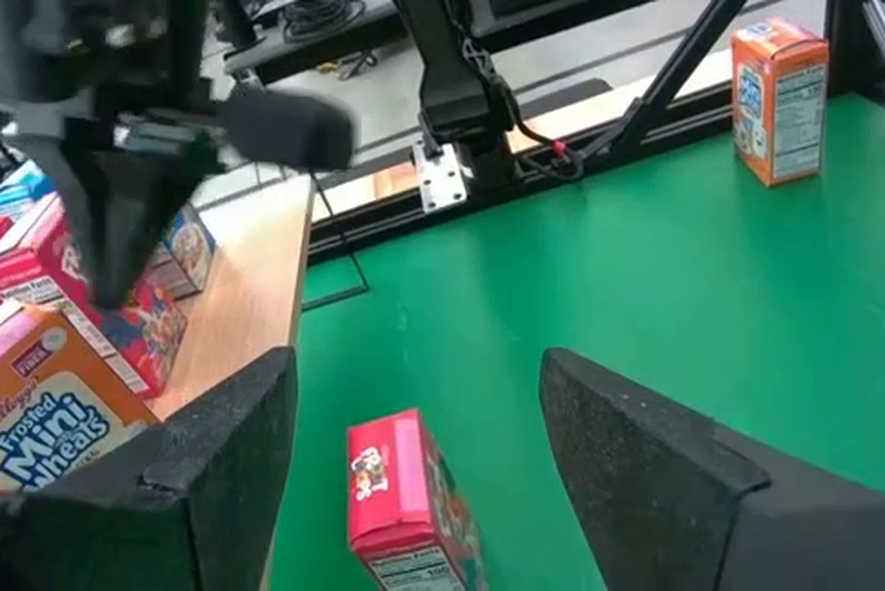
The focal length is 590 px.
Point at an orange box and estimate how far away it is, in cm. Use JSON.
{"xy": [11, 410], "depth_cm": 23.7}
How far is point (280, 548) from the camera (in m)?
0.42
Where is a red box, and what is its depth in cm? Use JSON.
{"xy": [28, 271], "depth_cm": 30.9}
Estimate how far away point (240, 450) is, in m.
0.07
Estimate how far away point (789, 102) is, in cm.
47.1
